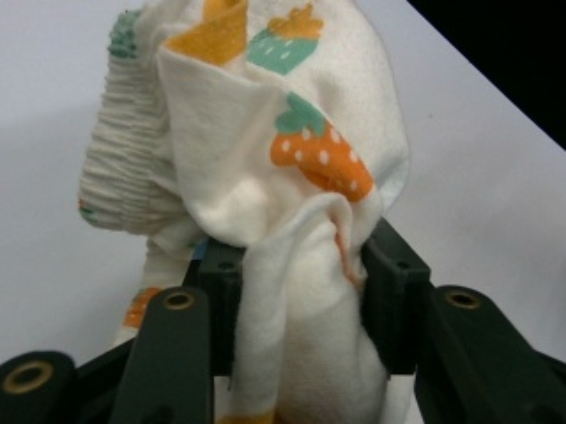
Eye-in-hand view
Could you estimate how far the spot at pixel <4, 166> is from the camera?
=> 187 millimetres
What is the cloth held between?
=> The two black jaws of the gripper.
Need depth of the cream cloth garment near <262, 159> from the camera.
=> 85 millimetres
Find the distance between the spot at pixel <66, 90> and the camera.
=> 225 millimetres
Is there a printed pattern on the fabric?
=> Yes, there is.
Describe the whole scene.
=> A black gripper is holding a bunched-up piece of cream fabric printed with orange and yellow fruit shapes that have green tops. Part of the fabric on the left is gathered, as if by elastic. Behind it is a plain pale surface, with a black area in the upper right corner.
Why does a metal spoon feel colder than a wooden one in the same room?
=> Metal conducts heat away from your hand faster than wood does.
